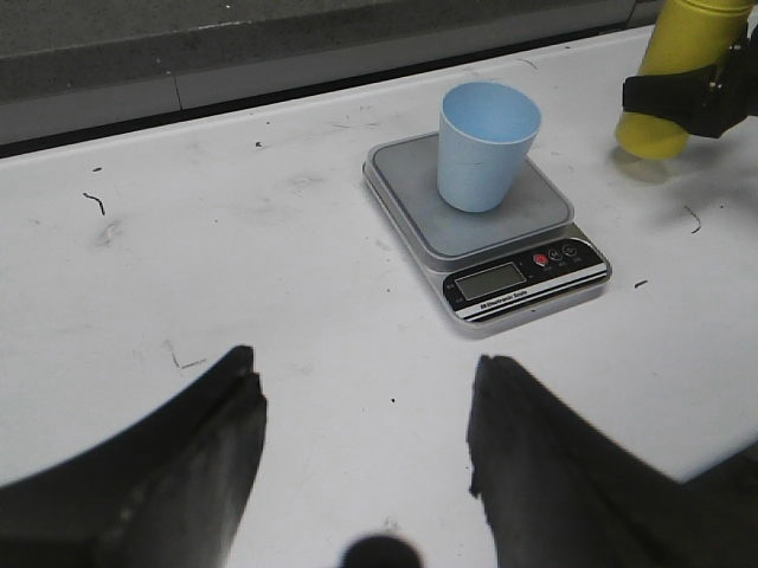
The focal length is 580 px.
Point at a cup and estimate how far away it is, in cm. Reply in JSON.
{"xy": [488, 118], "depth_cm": 46.5}
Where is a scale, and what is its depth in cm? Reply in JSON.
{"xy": [503, 266], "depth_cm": 46.3}
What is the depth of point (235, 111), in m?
0.61
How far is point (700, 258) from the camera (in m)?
0.52
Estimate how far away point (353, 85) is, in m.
0.67
